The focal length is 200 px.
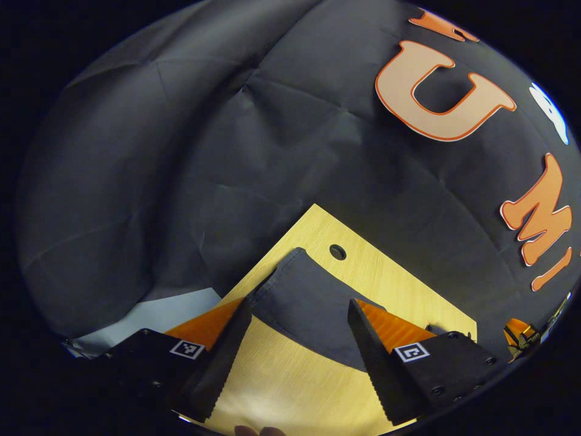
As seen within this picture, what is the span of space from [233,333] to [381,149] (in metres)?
0.483

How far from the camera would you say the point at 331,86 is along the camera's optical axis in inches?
13.75

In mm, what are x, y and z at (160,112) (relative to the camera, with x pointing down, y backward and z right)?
(-253, -284, -280)

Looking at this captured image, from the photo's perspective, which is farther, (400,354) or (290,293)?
(290,293)

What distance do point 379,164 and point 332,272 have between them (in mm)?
317

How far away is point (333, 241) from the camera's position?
48.9 centimetres

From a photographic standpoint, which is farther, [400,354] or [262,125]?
[262,125]

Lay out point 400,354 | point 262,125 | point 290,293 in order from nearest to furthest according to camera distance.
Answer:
point 400,354, point 290,293, point 262,125

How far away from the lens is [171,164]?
415mm

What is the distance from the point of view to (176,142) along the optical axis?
38.2cm

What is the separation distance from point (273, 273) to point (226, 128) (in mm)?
430

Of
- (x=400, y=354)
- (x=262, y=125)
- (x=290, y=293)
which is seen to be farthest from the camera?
(x=262, y=125)

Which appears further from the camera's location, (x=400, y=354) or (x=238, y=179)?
(x=238, y=179)

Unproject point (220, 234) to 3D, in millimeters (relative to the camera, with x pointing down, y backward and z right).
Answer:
(65, -669, -254)

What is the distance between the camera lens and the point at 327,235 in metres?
0.496

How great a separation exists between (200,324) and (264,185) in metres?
0.534

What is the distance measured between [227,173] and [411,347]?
0.597 m

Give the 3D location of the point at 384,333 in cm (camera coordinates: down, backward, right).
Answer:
(7.9, -8.7, 5.5)

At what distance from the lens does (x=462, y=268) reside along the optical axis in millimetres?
431

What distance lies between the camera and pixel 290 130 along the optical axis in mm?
464

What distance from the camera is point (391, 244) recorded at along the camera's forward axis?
53.1 centimetres

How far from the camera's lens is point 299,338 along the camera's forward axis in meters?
0.237

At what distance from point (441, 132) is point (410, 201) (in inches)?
8.69
